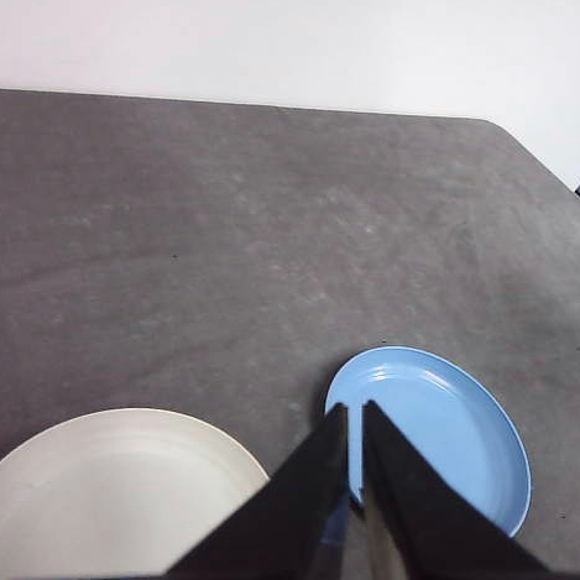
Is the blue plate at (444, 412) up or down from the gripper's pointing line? down
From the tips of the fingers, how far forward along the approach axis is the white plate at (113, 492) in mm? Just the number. 207
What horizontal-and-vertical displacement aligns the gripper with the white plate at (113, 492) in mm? 168 left, 199 down
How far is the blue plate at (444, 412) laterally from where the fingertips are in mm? 85 right
